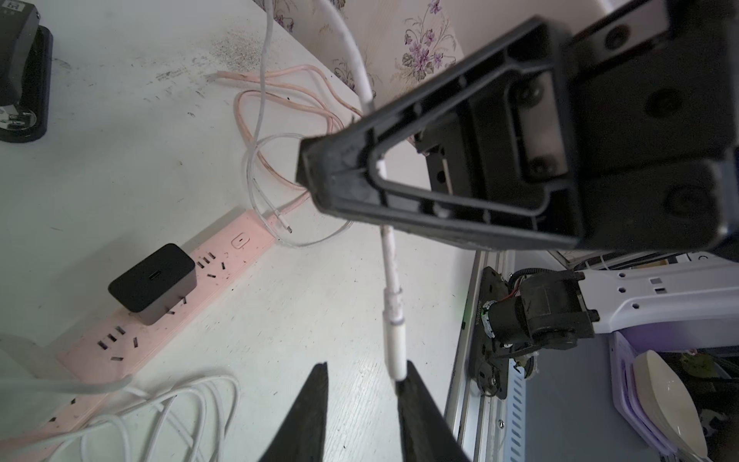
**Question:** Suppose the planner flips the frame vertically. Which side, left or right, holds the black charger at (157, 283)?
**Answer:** Left.

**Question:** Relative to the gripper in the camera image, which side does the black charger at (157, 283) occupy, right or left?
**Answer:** Left.

